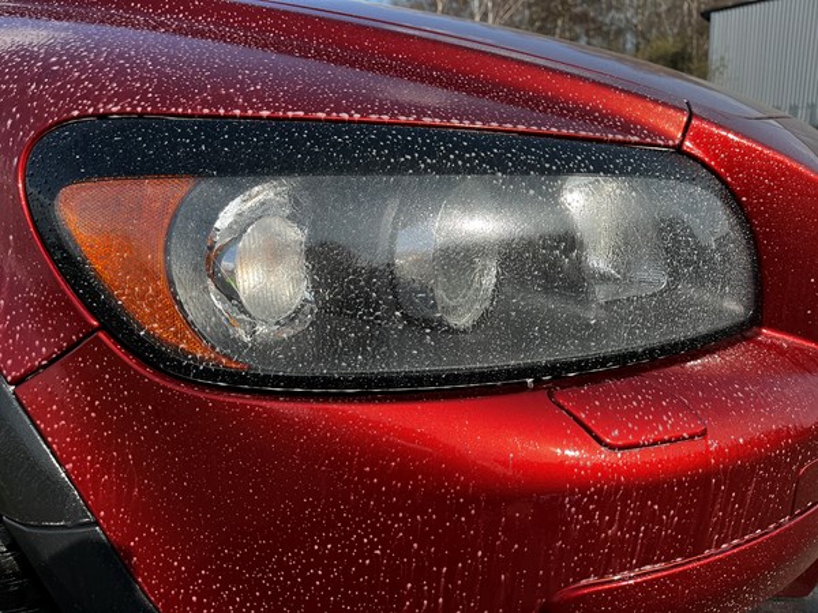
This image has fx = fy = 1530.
A string stretched from the black headlight housing at column 386, row 249 to the amber turn signal lens at column 134, row 249 would measure 17.3 centimeters.
